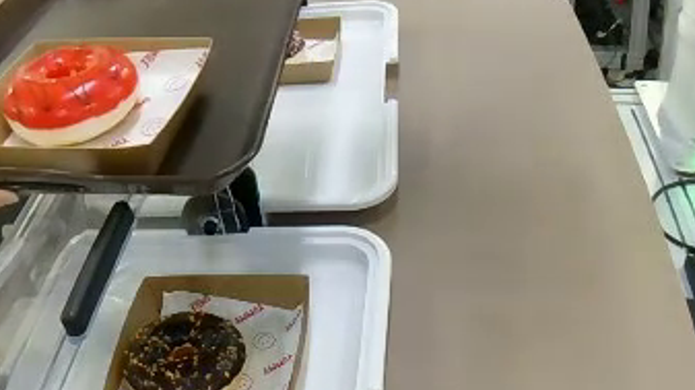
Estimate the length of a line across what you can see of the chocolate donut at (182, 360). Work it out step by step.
Actual size ≈ 9.2 cm
Opposite edges: (124, 355), (244, 361)
Apparent size = √((244 − 124)² + (361 − 355)²) = 120 px
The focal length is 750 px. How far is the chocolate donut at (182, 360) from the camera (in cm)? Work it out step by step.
Depth = focal length × actual size / apparent size = 750 × 9.2 / 120 = 57.5 cm
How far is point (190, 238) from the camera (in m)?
0.660
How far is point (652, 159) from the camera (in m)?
0.922
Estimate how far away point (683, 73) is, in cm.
88.2
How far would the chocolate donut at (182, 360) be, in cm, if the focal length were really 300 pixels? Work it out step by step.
Depth = focal length × actual size / apparent size = 300 × 9.2 / 120 = 23.0 cm
